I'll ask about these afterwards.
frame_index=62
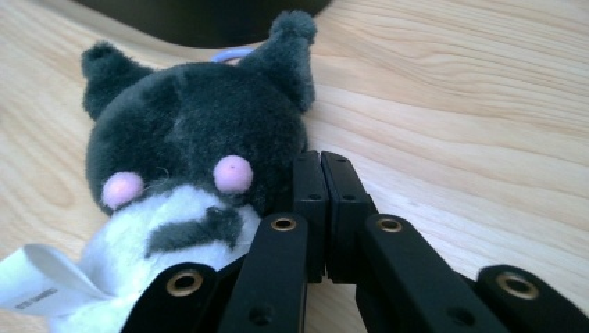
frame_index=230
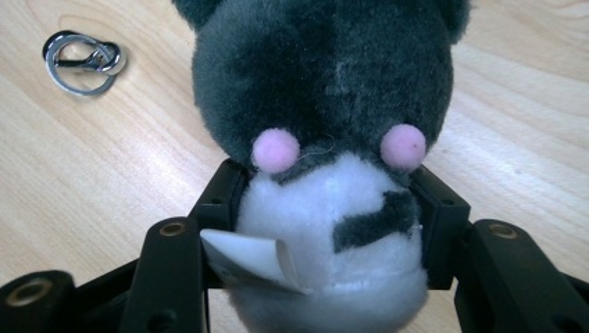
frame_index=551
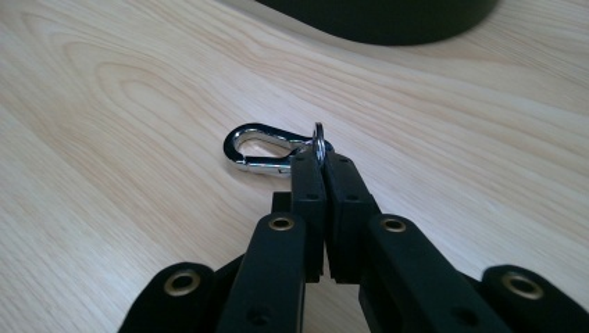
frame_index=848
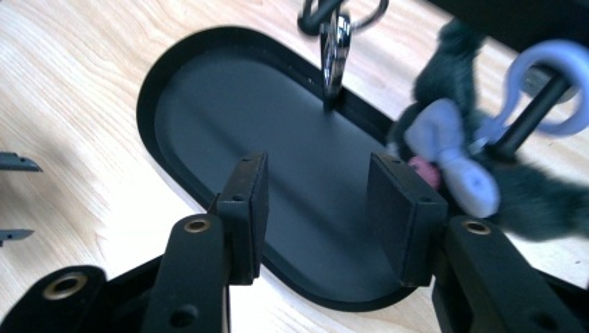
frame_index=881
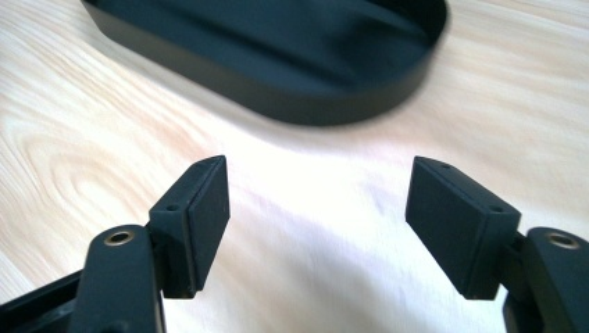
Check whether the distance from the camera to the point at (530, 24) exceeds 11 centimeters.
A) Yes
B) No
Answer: A)
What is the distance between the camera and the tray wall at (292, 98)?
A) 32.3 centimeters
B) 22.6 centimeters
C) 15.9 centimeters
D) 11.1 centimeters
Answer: C)
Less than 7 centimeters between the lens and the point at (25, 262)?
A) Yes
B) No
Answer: B)
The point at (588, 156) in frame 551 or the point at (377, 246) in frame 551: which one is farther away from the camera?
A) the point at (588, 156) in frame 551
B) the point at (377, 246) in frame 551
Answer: A)
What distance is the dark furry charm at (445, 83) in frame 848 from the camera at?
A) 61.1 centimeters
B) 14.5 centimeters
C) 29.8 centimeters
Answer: B)
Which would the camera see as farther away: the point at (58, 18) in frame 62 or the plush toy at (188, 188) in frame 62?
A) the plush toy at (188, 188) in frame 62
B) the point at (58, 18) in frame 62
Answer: B)
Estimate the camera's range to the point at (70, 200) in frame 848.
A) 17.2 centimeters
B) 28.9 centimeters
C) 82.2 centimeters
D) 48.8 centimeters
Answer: B)
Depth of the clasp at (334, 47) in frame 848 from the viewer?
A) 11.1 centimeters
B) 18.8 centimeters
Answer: B)
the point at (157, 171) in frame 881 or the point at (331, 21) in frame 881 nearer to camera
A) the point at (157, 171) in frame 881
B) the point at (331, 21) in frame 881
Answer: A)
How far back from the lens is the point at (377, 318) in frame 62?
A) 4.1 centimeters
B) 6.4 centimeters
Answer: B)
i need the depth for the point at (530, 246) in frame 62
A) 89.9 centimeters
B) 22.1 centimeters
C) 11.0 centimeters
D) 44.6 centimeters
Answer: C)
